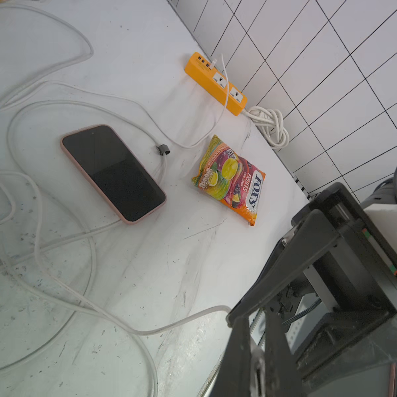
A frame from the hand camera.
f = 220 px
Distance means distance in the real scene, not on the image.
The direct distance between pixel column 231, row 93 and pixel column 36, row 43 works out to 35.3 centimeters.
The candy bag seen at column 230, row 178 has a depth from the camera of 43.7 centimeters.
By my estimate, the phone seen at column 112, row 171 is 36.4 centimeters from the camera.
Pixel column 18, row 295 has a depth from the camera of 28.1 centimeters.
